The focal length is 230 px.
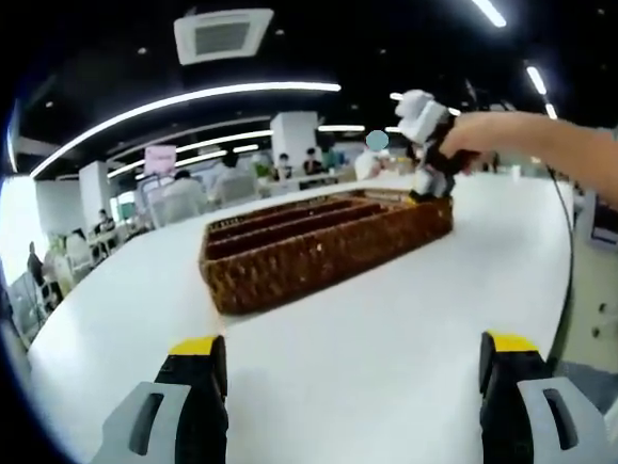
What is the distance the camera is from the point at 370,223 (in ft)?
0.754

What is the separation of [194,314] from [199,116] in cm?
465.1

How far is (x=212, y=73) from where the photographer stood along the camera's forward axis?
237.2cm

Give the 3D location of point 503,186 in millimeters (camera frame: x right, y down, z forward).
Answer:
(801, -208, 672)

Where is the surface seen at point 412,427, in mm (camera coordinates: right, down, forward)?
(43, 90, 66)

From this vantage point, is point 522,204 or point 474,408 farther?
point 522,204

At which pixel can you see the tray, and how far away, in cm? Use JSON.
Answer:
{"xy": [322, 245], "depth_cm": 21.1}

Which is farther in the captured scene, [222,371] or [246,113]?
[246,113]

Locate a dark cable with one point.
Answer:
(571,256)

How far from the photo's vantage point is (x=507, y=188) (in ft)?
2.027

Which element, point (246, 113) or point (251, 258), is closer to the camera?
point (251, 258)

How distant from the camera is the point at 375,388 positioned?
3.76 inches

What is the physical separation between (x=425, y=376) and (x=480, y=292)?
10.2 cm

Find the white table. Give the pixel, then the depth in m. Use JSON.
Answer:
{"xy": [385, 330], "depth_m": 0.140}

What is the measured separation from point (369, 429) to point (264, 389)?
64 mm

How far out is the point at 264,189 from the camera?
8.689 feet

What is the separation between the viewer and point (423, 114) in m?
0.237

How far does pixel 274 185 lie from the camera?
2.694m

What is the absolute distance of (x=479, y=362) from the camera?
0.257ft

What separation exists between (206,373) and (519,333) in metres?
0.182
